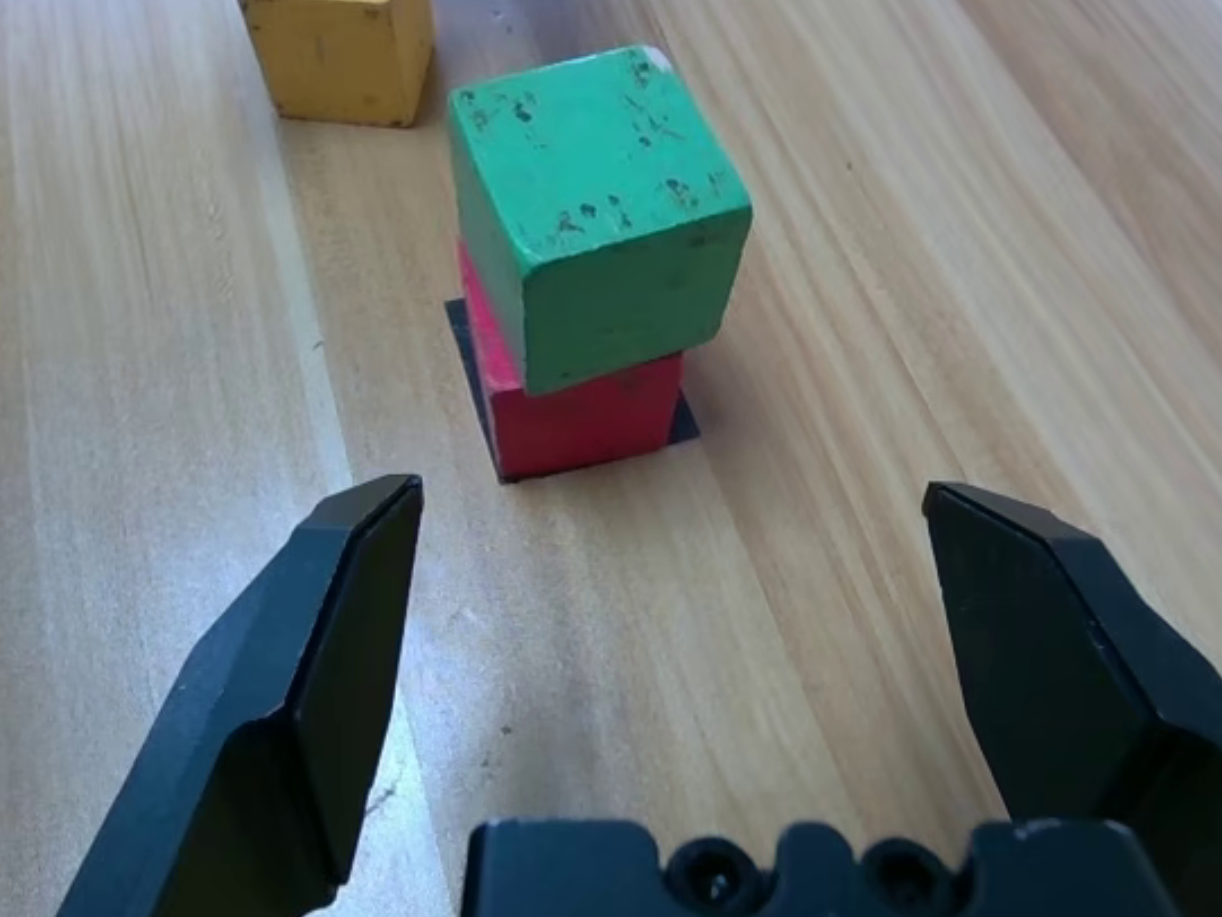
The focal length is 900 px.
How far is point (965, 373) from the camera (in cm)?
22.4
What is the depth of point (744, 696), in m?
0.185
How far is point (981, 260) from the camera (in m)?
0.240
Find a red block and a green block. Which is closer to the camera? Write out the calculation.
Red block: pixel (615, 416), depth ≈ 19.0 cm
Green block: pixel (604, 208), depth ≈ 14.3 cm
Compare the depths: 14.3 < 19.0
Answer: green block
